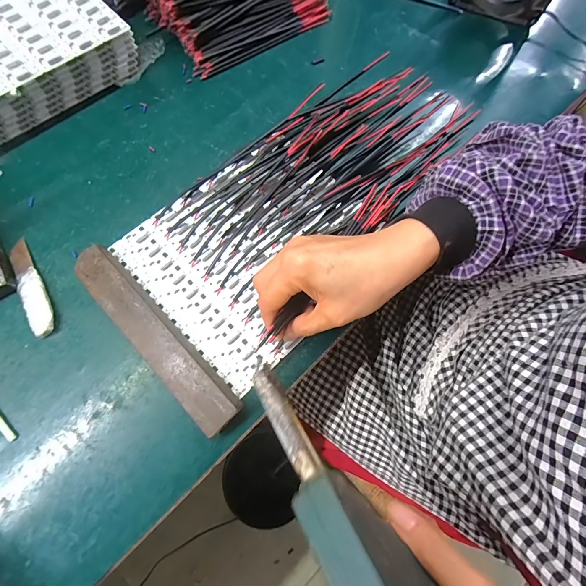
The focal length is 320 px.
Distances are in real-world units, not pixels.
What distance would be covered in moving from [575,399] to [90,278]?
373mm

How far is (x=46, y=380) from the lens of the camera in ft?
0.919

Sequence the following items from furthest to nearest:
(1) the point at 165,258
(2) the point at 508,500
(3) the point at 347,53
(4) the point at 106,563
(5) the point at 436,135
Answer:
(3) the point at 347,53
(5) the point at 436,135
(1) the point at 165,258
(4) the point at 106,563
(2) the point at 508,500

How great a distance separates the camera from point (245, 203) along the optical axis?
1.109 ft

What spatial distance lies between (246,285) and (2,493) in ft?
0.825

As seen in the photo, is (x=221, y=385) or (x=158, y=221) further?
(x=158, y=221)

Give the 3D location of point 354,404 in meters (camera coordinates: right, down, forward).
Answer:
(0.072, 0.130, 0.376)

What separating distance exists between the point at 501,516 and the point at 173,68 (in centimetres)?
54.1

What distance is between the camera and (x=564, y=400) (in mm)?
196

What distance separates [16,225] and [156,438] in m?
0.255

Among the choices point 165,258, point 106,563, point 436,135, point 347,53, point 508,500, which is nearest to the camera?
point 508,500

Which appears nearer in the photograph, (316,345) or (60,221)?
(316,345)

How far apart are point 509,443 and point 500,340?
0.101m

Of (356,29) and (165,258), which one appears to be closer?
(165,258)

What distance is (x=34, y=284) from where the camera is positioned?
0.988ft

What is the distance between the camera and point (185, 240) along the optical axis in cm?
32.4

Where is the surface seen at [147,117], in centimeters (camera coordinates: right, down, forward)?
(-16.9, -20.3, 37.4)

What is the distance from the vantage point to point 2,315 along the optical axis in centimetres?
29.8

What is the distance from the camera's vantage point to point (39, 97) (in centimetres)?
34.6

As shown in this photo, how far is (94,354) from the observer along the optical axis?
28.9cm

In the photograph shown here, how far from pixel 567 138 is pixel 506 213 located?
76 mm

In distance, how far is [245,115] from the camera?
38.1cm

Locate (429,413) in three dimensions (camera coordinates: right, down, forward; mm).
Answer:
(140, 123, 330)
